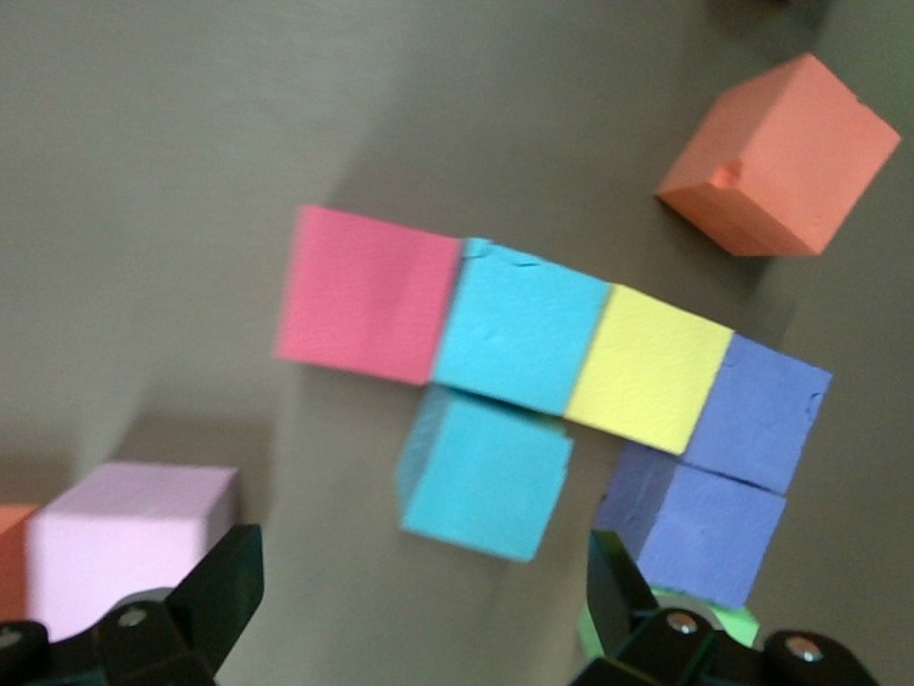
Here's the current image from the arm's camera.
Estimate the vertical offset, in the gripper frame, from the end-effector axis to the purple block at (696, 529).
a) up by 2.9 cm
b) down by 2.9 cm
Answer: b
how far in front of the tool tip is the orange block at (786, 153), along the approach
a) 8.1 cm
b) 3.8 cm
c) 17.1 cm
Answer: a
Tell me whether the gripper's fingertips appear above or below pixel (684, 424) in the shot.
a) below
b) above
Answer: a
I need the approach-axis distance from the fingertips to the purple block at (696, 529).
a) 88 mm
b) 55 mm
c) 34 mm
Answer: a
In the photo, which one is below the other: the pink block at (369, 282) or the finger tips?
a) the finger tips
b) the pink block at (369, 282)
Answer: a
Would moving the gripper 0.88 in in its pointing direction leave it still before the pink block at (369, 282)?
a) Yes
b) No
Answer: a
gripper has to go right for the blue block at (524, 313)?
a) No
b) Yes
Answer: b
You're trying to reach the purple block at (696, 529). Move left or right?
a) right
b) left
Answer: a
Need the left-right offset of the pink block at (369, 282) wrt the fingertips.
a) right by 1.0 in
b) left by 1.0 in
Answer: b
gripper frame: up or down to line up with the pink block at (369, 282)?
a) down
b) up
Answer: b
